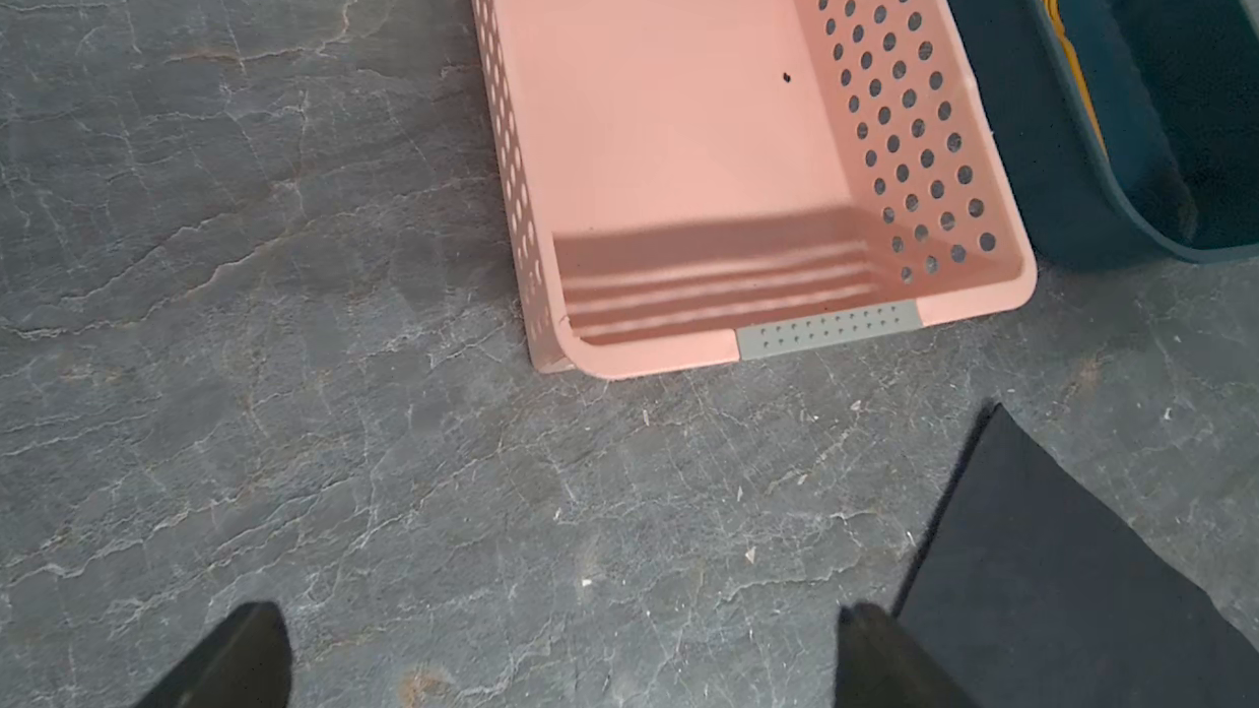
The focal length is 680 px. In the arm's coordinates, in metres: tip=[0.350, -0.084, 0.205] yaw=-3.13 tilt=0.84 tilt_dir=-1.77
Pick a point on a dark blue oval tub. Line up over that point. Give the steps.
Dark blue oval tub: at (1088, 238)
Spot straight below the gripper: (434, 568)
Error right in the image: about 0.330 m
Error up in the image: about 0.147 m
Image right, in the arm's axes = (cos(yaw), sin(yaw)) = (cos(-3.13), sin(-3.13)) = (-1.000, -0.012)
Image up, in the arm's axes = (-sin(yaw), cos(yaw)) = (0.012, -1.000)
Move = error right * image right + error up * image up = 0.330 * (-1.000, -0.012) + 0.147 * (0.012, -1.000) = (-0.328, -0.151) m
Goal = tip + move = (0.350, -0.084) + (-0.328, -0.151) = (0.022, -0.235) m
Length of the move = sqrt((-0.328)^2 + (-0.151)^2) = 0.361 m
Lined up to begin with (within 0.02 m)? 0.361 >= 0.02, so no
